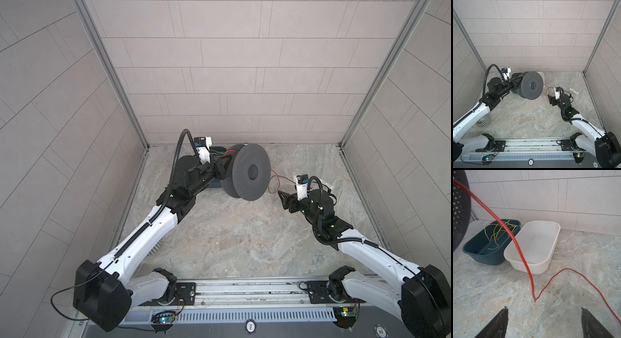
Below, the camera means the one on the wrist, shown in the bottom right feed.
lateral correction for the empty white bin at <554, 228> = right
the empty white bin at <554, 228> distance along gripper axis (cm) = 38
